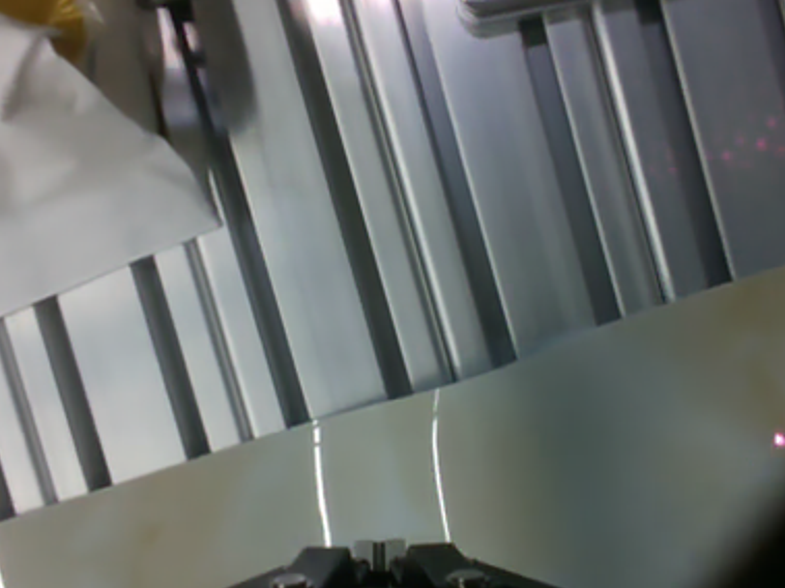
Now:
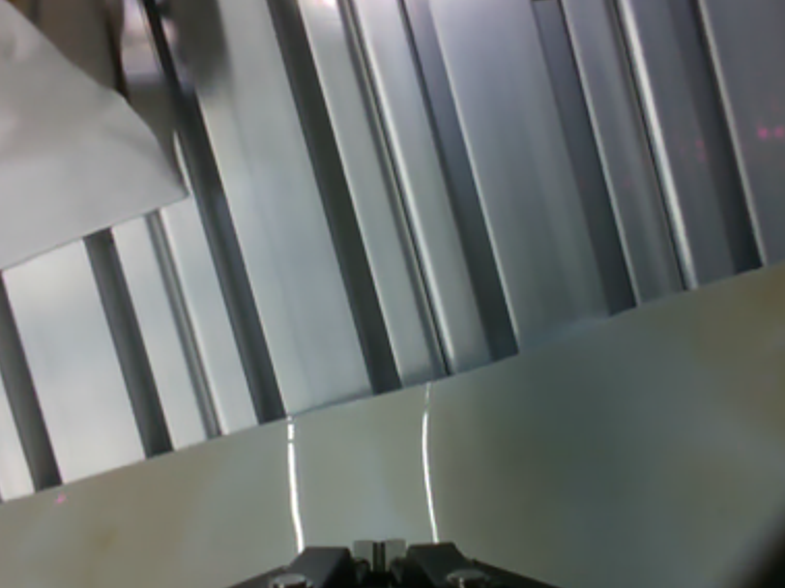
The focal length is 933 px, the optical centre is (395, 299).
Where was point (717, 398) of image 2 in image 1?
[696, 399]
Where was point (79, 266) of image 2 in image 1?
[126, 289]
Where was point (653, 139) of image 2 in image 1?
[633, 169]
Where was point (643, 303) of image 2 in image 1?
[627, 315]
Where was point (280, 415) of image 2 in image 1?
[305, 419]
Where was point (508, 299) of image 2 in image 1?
[507, 313]
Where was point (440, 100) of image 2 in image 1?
[443, 138]
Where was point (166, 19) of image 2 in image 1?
[201, 68]
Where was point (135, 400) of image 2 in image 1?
[176, 408]
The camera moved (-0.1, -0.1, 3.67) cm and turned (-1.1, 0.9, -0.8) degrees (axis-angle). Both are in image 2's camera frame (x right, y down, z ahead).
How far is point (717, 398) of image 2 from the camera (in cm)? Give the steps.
In image 1: (696, 399)
Lens distortion: small
Corrected for the turn = (696, 399) rotated by (1.1, -0.9, 0.8) degrees = (678, 385)
Shift in x = 678 − 717 = -39 px
Pixels from centre = 678 − 395 = 283 px
Depth = (focal length × move right − pixels from centre × move ahead) / shift = (933 × (-0.1) − 283 × 3.67) / (-39) = (-93.3 − 1038.61) / (-39) = -1131.91 / (-39) = 29.0 cm
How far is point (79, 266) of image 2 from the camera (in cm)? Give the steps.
In image 1: (126, 289)
Lens distortion: small
Corrected for the turn = (126, 289) rotated by (1.1, -0.9, 0.8) degrees = (110, 267)
Shift in x = 110 − 79 = 31 px
Pixels from centre = 110 − 395 = -285 px
Depth = (focal length × move right − pixels from centre × move ahead) / shift = (933 × (-0.1) − (-285) × 3.67) / 31 = (-93.3 − (-1045.95)) / 31 = 952.65 / 31 = 30.7 cm
